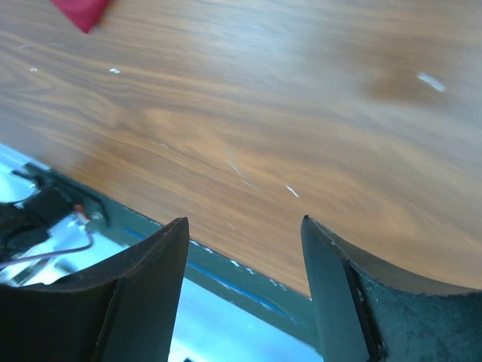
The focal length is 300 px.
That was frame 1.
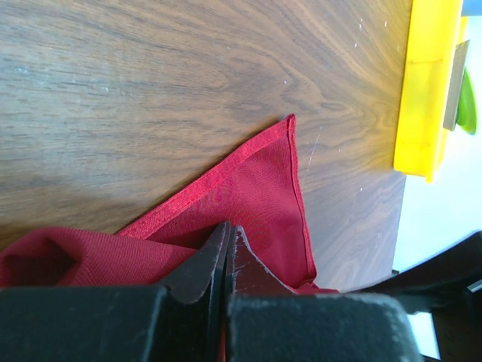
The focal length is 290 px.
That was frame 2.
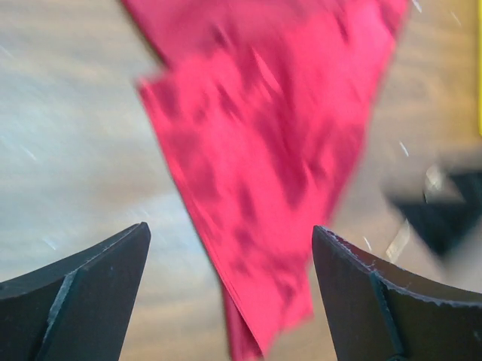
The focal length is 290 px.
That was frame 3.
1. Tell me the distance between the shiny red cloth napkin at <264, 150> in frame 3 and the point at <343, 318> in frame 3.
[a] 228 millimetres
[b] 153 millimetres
[a]
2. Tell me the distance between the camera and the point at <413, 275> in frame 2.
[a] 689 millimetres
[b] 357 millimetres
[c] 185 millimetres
[c]
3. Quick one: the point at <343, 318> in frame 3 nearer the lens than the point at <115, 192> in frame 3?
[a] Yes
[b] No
[a]
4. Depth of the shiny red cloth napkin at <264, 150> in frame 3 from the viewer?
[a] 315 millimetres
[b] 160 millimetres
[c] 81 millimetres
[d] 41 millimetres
[a]
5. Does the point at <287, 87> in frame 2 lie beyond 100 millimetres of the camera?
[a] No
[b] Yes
[b]
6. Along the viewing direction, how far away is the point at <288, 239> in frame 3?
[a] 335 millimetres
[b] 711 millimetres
[a]
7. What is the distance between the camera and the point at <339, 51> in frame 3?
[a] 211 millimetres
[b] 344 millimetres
[b]
